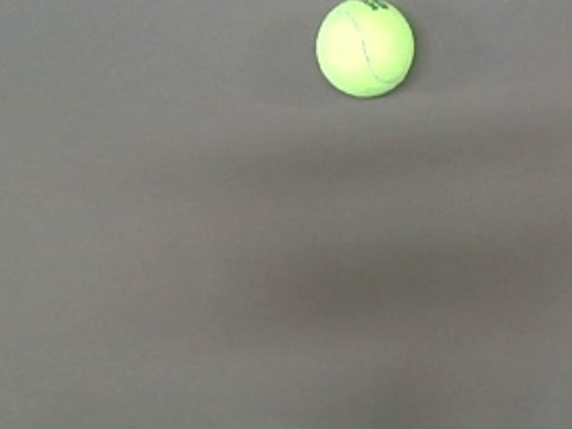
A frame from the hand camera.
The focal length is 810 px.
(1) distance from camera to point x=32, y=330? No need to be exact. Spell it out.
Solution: Sixty-nine centimetres
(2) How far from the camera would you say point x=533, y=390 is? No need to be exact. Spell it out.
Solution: Sixty-four centimetres
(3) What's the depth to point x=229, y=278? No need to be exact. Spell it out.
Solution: Sixty-five centimetres
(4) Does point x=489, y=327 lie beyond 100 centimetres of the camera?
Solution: No
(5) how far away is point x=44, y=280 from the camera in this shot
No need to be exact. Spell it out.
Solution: Sixty-seven centimetres
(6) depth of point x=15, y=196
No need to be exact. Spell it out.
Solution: Sixty-five centimetres
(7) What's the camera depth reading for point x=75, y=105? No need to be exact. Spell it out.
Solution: Sixty-two centimetres
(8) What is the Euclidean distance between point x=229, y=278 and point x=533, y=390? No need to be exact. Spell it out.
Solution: Twenty-six centimetres
